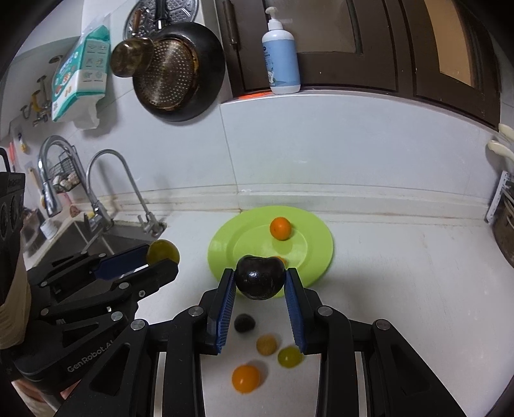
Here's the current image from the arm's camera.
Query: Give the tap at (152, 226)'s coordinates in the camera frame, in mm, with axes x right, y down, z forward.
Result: (-272, 16, 451)
